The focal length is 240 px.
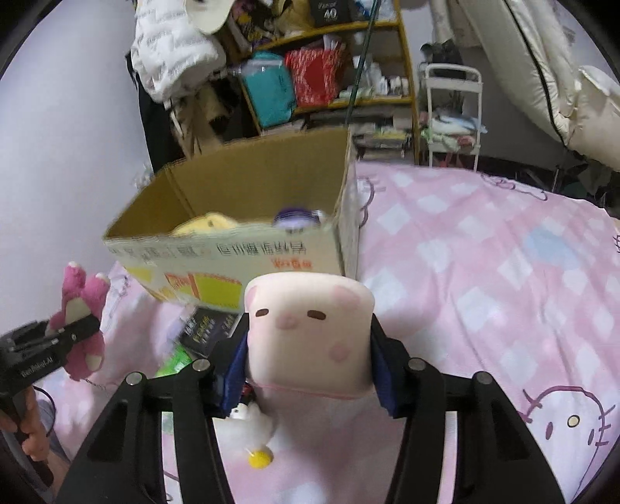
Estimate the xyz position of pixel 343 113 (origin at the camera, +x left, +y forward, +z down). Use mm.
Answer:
(-144, 856, -599)

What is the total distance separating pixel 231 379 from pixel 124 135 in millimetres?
1329

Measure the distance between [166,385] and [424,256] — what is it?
23.2cm

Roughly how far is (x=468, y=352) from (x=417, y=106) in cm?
90.1

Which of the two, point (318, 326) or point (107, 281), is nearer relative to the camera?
point (318, 326)

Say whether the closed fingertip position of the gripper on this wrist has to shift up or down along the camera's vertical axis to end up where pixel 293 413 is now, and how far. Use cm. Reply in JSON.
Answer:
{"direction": "down", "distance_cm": 8.2}

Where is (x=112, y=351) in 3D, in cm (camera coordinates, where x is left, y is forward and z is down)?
(26.5, 22.3, 12.6)

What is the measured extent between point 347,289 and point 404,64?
115.5 cm

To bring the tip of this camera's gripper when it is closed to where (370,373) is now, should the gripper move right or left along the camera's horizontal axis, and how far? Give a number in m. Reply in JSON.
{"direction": "right", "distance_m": 0.024}

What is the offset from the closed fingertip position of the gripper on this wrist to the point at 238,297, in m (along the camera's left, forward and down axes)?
(0.059, 0.061, -0.004)

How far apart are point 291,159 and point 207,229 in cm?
11.9

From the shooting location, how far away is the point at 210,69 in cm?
60.0

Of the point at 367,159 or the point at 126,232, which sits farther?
the point at 367,159

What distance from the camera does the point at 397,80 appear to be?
720mm

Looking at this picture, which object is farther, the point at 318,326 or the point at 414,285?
the point at 414,285

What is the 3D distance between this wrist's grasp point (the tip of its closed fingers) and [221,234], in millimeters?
71

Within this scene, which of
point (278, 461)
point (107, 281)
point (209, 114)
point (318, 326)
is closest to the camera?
point (318, 326)

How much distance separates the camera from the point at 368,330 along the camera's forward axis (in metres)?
0.096

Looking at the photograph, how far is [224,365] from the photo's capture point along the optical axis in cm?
7.4

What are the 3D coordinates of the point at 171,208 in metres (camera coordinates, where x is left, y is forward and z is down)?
(0.187, 0.283, -0.066)

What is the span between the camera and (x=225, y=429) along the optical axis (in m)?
0.129

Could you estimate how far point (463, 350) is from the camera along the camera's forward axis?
6.02 inches

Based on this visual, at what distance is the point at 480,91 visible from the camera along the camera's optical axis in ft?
1.485

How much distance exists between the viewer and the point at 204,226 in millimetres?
253

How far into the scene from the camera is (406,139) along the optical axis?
843 millimetres

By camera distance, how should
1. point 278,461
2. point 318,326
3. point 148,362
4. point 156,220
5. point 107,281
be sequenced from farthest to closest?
point 156,220, point 148,362, point 107,281, point 278,461, point 318,326

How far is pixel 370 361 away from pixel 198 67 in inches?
35.02
